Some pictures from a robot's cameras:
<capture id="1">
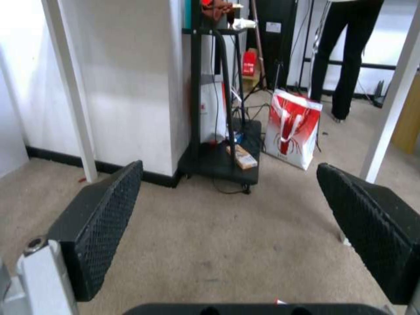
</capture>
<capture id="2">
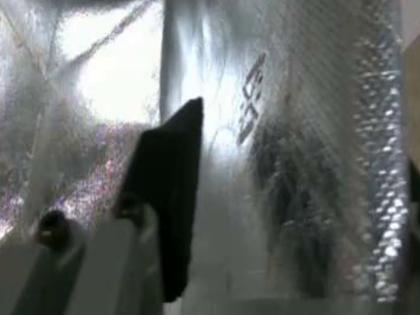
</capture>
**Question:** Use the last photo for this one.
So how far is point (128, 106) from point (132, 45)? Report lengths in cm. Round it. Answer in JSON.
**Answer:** {"result_cm": 5}

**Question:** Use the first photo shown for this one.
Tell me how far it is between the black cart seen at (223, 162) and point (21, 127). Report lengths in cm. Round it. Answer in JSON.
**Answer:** {"result_cm": 115}

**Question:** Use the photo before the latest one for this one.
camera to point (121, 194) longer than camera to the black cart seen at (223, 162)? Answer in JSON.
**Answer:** {"result": false}

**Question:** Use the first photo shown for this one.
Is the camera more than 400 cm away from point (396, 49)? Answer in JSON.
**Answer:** {"result": false}

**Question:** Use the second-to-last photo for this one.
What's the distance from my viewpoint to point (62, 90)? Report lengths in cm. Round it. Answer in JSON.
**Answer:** {"result_cm": 105}

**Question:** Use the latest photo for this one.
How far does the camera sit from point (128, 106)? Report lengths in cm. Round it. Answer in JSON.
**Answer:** {"result_cm": 33}

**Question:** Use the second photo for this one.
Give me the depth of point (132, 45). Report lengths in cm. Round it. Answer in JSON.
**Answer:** {"result_cm": 34}

